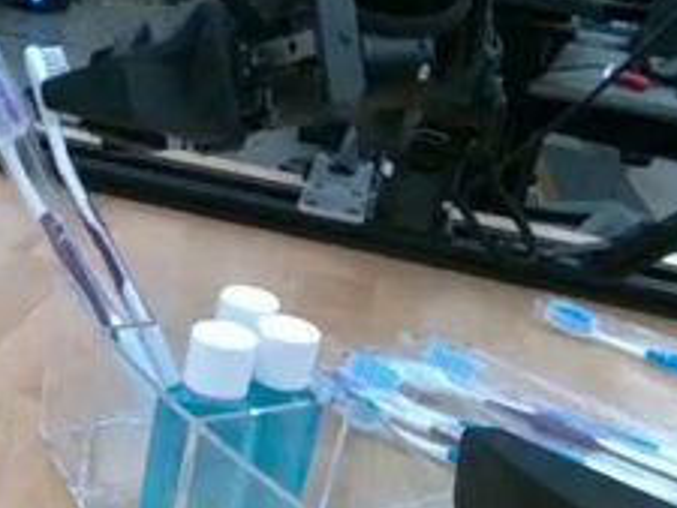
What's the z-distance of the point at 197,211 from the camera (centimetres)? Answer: 74.1
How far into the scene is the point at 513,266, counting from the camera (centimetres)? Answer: 73.9
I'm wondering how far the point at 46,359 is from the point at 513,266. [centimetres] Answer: 38.4
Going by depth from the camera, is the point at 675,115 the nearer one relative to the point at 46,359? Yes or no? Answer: No
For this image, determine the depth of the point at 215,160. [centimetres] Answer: 80.8
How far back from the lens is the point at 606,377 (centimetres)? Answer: 61.4
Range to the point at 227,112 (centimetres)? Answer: 39.1
